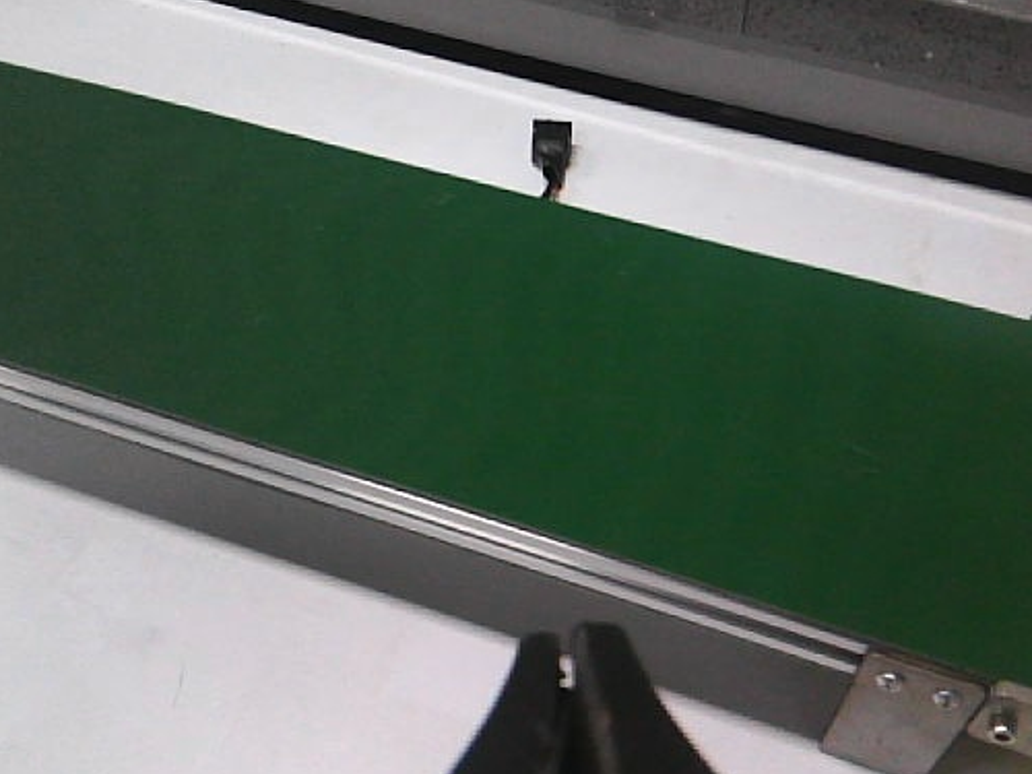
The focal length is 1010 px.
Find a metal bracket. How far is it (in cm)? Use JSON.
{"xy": [905, 708], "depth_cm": 29.7}
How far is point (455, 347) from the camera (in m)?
0.353
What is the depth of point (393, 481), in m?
0.317
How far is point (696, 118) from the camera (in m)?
0.558
